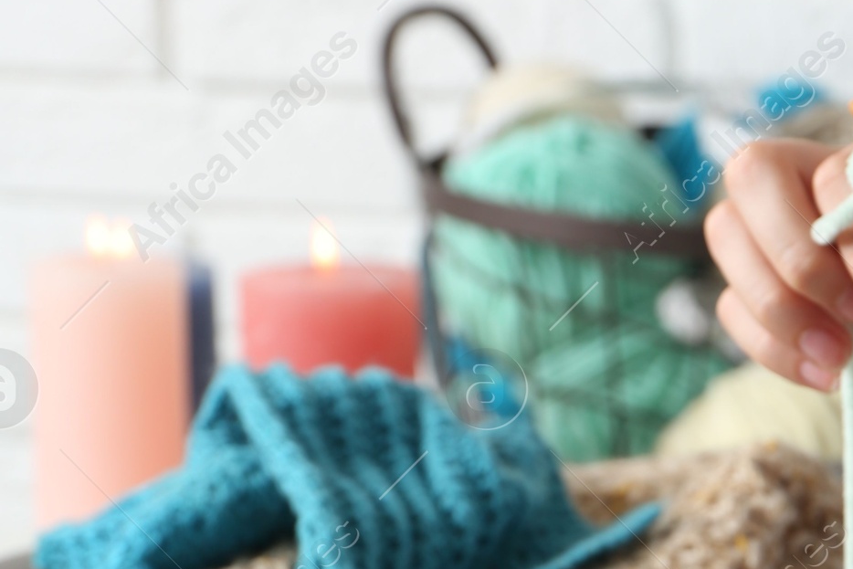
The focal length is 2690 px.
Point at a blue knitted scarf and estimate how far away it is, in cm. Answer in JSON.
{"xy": [352, 529], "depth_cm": 72.6}
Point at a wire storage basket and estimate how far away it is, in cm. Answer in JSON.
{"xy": [557, 299], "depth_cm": 99.2}
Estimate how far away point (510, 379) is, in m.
1.026
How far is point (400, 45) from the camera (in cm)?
124.7
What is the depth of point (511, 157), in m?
1.018
